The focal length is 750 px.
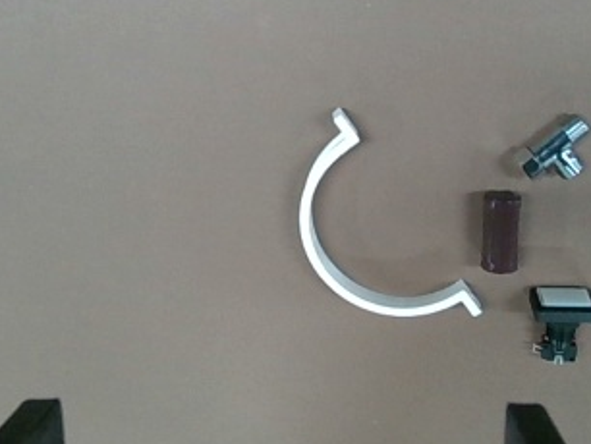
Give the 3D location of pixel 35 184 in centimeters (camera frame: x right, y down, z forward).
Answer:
(-21.8, -3.3, 63.9)

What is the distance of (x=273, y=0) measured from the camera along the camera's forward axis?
1.858ft

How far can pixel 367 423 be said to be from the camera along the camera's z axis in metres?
0.676

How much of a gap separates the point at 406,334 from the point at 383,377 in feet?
0.149

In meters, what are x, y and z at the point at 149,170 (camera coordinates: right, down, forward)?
(-0.120, -0.043, 0.623)

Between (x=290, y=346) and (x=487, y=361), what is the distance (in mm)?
169

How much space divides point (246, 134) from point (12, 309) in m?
0.269

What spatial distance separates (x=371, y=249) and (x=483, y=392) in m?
0.162

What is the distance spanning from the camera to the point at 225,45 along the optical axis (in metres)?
0.582

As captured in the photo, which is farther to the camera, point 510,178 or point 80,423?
point 80,423

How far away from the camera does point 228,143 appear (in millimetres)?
608

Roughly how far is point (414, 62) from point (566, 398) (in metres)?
0.318

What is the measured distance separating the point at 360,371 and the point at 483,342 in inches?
4.30

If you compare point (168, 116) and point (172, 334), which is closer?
point (168, 116)

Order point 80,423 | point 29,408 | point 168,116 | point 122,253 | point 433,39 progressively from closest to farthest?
point 29,408 < point 433,39 < point 168,116 < point 122,253 < point 80,423

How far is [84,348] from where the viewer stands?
0.685 meters

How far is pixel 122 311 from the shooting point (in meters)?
0.668

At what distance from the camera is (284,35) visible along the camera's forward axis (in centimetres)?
57.4

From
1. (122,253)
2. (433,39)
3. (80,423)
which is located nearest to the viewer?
(433,39)

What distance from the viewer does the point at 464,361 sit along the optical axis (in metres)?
0.645

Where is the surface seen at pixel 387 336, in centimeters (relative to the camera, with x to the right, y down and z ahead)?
(7.9, 9.7, 64.6)

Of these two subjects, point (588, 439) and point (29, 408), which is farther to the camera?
point (588, 439)

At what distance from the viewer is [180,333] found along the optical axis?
26.30 inches
